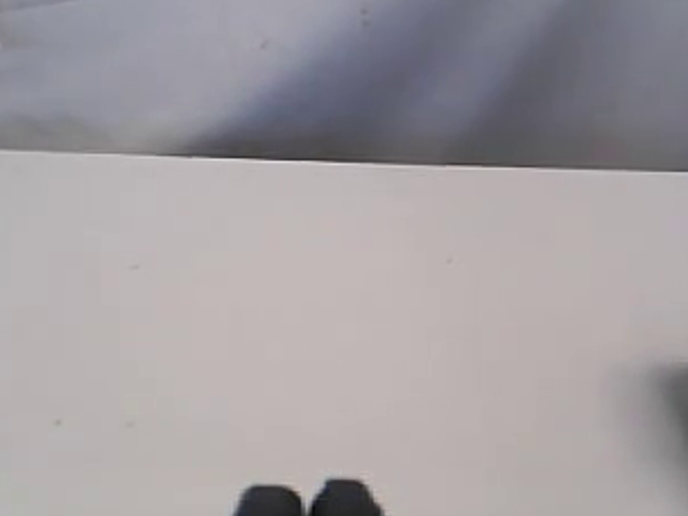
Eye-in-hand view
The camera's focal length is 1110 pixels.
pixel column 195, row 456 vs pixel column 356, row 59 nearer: pixel column 195, row 456
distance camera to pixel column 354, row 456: 17.3 inches
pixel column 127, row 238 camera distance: 23.5 inches
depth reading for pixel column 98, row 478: 16.6 inches
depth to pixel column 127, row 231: 23.8 inches
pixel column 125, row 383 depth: 18.8 inches
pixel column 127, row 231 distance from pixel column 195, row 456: 7.9 inches
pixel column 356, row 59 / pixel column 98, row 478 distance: 18.9 inches
